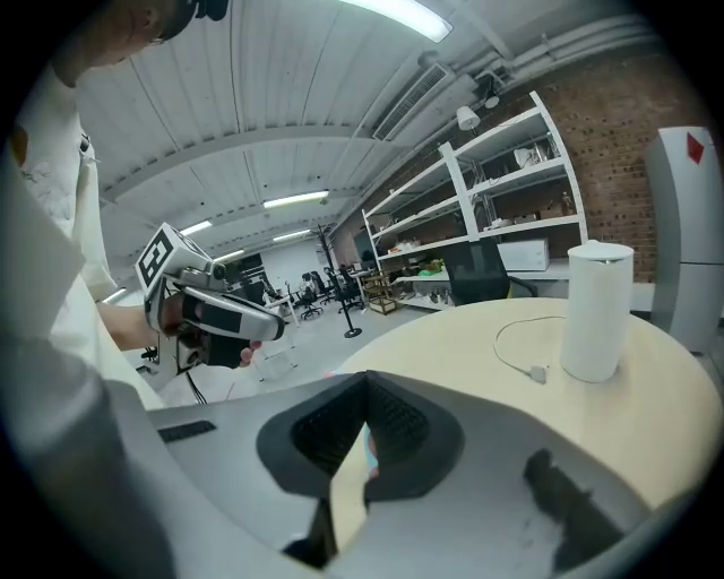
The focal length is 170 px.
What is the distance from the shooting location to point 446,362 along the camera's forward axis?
0.416 m

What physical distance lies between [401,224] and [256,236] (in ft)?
14.690

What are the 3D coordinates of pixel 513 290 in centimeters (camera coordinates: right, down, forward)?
(120.1, -0.1, 114.3)

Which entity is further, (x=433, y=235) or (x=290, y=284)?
(x=290, y=284)

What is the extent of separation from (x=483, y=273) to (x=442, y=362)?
112.4cm

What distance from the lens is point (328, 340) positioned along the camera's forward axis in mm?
2767

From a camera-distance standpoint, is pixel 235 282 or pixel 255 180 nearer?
pixel 255 180

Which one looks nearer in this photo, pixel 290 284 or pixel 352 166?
pixel 352 166

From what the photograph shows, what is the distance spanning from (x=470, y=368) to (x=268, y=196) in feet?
13.421

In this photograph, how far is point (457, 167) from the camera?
1.355 metres

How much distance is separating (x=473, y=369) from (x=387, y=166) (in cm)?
392.8

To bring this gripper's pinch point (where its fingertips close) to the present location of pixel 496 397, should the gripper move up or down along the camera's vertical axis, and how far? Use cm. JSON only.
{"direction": "down", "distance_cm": 16.0}

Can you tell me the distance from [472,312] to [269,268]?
557.1 cm

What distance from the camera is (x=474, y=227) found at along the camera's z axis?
4.800ft

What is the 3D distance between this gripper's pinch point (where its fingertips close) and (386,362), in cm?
44.4

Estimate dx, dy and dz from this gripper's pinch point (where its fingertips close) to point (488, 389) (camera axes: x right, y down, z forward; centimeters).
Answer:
(26.2, 15.5, 17.6)

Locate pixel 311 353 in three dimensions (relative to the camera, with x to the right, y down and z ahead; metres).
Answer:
(-0.831, 0.968, 2.459)

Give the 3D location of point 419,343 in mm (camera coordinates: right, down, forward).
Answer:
(181, 182, 556)

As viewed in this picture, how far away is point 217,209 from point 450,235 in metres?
4.297

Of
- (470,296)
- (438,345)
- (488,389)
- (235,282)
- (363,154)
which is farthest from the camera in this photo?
(235,282)

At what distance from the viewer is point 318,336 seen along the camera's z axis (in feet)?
10.113

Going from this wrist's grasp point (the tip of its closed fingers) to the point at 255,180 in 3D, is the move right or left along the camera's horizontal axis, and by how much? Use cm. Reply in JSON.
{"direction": "left", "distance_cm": 187.3}

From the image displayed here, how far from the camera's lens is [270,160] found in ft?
6.542

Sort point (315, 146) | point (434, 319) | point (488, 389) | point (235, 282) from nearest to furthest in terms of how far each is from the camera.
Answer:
point (488, 389) → point (434, 319) → point (315, 146) → point (235, 282)

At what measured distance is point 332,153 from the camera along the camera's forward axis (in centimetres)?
233.9

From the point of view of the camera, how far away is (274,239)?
15.772 ft

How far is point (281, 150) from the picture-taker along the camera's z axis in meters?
1.890
